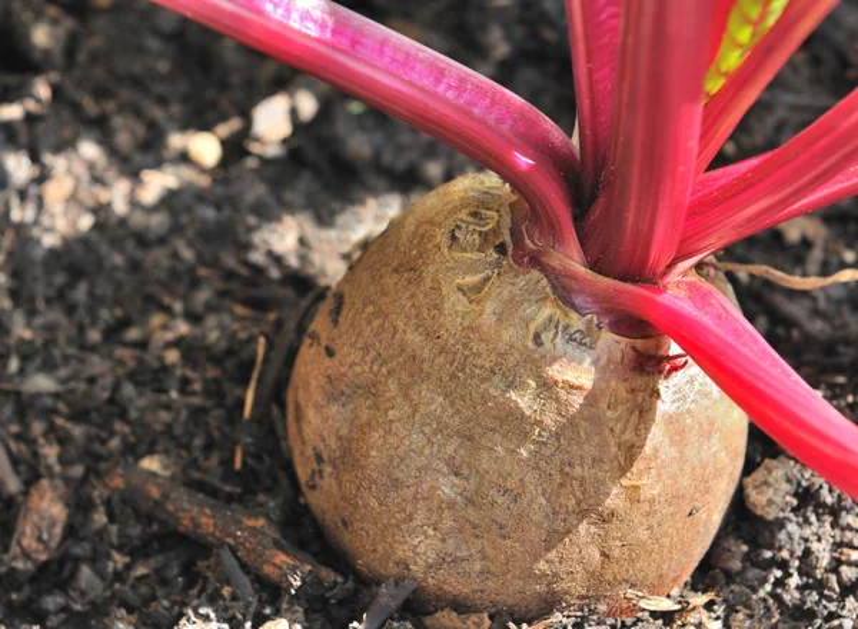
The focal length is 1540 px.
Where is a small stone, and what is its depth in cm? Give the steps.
Position in the image: (771, 488)
Endpoints: (755, 513), (787, 458)
Size in pixels = sqrt((787 - 755)^2 + (513 - 458)^2) = 64 px
Real size ≈ 1.1 cm
Distance = focal length * real size / size in pixels = 1540 * 1.1 / 64 = 26.5 cm
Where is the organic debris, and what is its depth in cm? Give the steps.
Position in the image: (225, 529)
Endpoints: (113, 475), (339, 586)
Size in pixels = sqrt((339 - 113)^2 + (586 - 475)^2) = 252 px
Real size ≈ 4.3 cm
Distance = focal length * real size / size in pixels = 1540 * 4.3 / 252 = 26.3 cm
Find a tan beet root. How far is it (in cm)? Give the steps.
Position in the image: (502, 428)
Endpoints: (322, 308), (699, 556)
Size in pixels = sqrt((699 - 322)^2 + (556 - 308)^2) = 451 px
Real size ≈ 7.0 cm
Distance = focal length * real size / size in pixels = 1540 * 7.0 / 451 = 23.9 cm
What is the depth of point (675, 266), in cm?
23.7
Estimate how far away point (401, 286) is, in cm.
24.5
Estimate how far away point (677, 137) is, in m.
0.21
